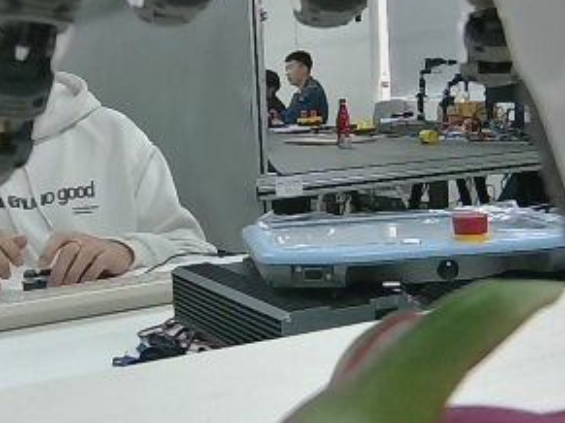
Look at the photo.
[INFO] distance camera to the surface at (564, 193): 8.0 centimeters
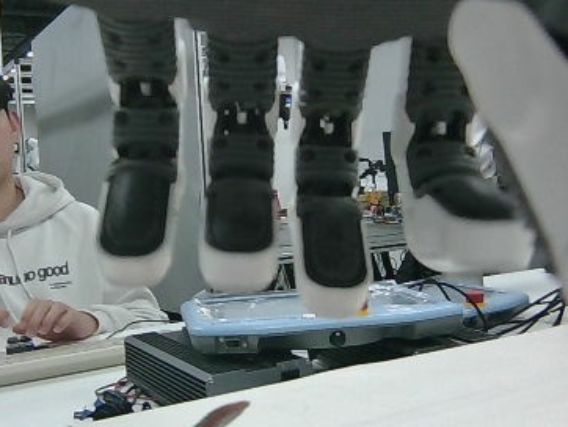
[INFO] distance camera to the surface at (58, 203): 146.4 centimeters
